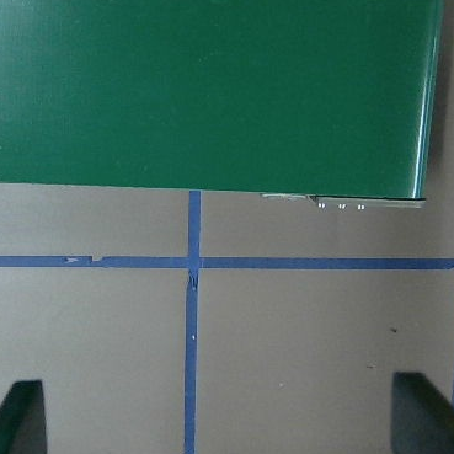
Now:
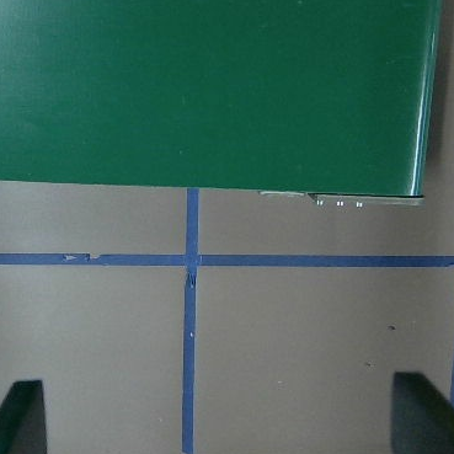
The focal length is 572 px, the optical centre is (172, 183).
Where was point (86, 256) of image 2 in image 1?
[89, 258]
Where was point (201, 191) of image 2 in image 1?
[203, 193]
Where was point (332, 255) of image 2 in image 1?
[334, 257]
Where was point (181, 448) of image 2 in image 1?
[183, 451]
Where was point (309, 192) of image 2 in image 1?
[311, 195]
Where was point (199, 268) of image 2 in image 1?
[201, 271]
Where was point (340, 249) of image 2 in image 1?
[342, 251]
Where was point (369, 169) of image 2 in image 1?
[371, 171]
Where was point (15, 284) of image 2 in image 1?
[17, 287]
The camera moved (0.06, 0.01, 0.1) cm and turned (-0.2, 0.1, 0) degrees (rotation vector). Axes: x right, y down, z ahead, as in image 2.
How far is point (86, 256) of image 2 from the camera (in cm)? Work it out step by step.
Match in image 1: (89, 258)
Lens distortion: small
Corrected for the turn = (89, 258) rotated by (0.2, -0.1, 0) degrees = (88, 256)
Shift in x = 88 - 86 = 2 px, too small to triangulate
Depth by eye ~ 49.4 cm
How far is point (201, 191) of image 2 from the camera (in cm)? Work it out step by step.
Match in image 1: (203, 193)
Lens distortion: small
Corrected for the turn = (203, 193) rotated by (0.2, -0.1, 0) degrees = (202, 191)
Shift in x = 202 - 201 = 1 px, too small to triangulate
Depth by eye ~ 48.3 cm
